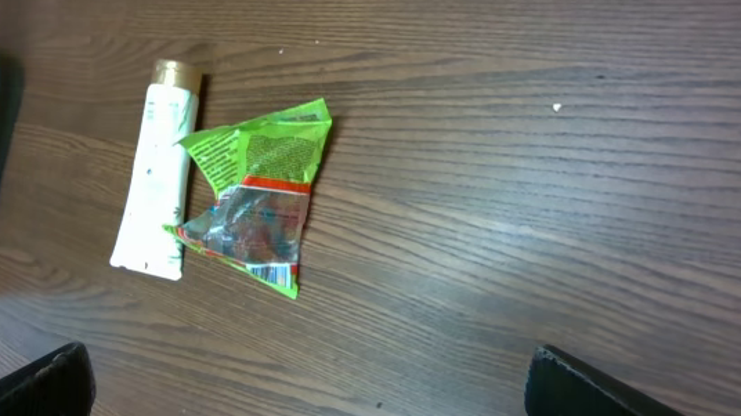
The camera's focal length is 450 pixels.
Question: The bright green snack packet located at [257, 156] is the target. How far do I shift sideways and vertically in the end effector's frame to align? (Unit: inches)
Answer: left 1.7, down 1.8

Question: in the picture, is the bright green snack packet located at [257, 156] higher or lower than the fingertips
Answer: higher

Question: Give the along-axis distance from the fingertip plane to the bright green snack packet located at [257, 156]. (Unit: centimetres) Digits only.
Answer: 27.8

